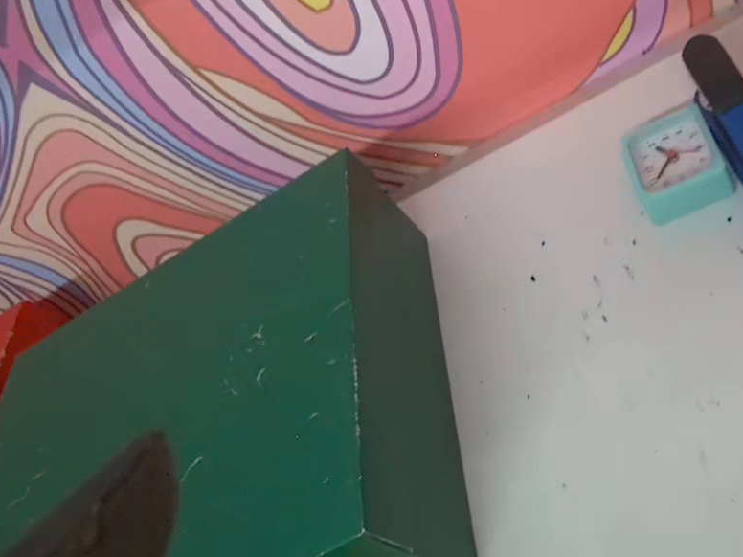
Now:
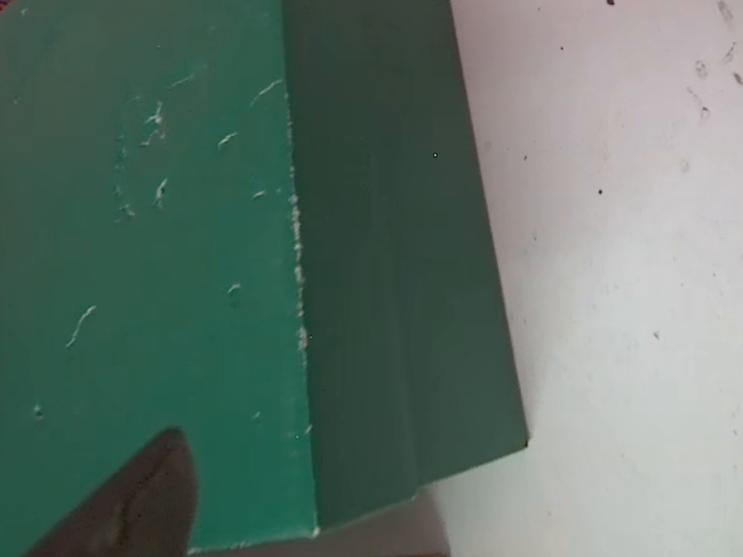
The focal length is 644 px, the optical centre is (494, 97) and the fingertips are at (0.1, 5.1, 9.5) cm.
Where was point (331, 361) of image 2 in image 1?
[376, 445]
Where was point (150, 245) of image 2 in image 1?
[249, 407]
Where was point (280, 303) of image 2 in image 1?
[343, 416]
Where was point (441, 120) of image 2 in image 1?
[428, 351]
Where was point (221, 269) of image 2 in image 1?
[302, 408]
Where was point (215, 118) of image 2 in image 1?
[302, 327]
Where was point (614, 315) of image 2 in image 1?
[535, 479]
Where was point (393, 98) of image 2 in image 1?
[402, 328]
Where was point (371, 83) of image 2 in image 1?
[390, 316]
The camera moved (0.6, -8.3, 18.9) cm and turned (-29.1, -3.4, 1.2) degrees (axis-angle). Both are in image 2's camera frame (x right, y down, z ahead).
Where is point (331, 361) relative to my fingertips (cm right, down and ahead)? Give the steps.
In image 1: (376, 445)
Lens distortion: small
Without the rotation = (376, 445) rotated by (29.1, 3.4, -1.2) degrees = (431, 89)
Shift in y = 89 - 361 = -272 px
Pixels from centre = 89 - 97 = -8 px
Depth = (focal length * move down - pixels from centre * move ahead) / shift = (644 * (-8.3) - (-8) * 18.9) / (-272) = (-5345.2 - (-151.2)) / (-272) = -5194 / (-272) = 19.1 cm
Right of the camera: about -4.8 cm
Down from the camera: about 7.3 cm
From the fingertips = (right, down, depth) - fingertips = (-4.8, 7.3, 19.1) - (0.1, 5.1, 9.5) = (-4.9, 2.2, 9.6) cm
If I closed now, would that point be between the fingertips? no
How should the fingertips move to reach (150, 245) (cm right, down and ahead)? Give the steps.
In image 1: (249, 407)
Lens distortion: small, but non-square pixels can throw off triangulation
Depth by eye: about 23.1 cm
Right of the camera: about -12.3 cm
Down from the camera: about 5.0 cm
From the fingertips = (right, down, depth) - fingertips = (-12.3, 5.0, 23.1) - (0.1, 5.1, 9.5) = (-12.4, -0.1, 13.6) cm
If I closed now, would that point be between the fingertips? no
